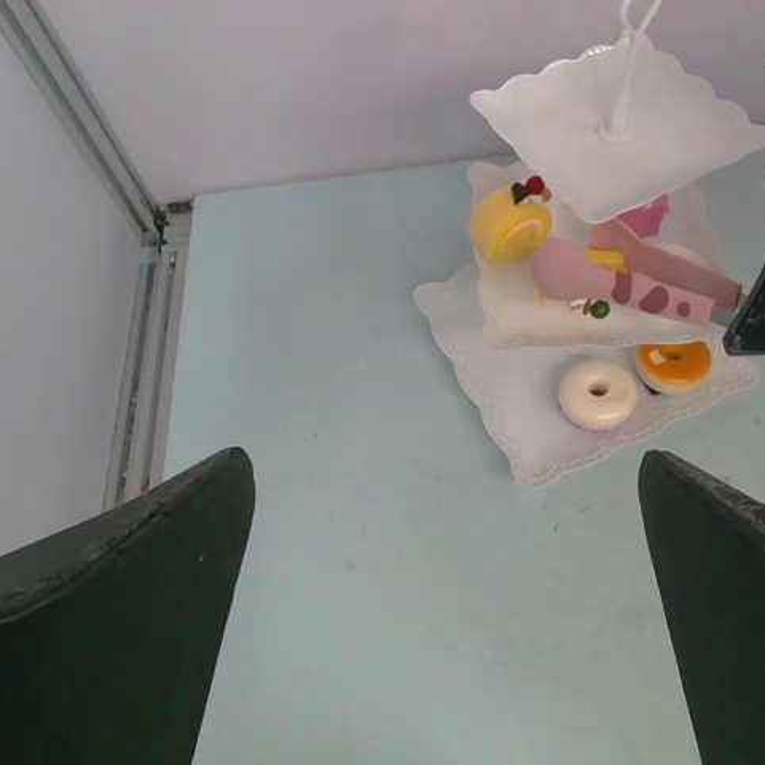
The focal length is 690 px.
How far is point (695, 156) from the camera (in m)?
0.427
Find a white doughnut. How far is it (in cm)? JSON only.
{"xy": [596, 391], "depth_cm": 61.2}
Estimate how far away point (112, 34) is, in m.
0.635
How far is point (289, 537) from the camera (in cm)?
59.1
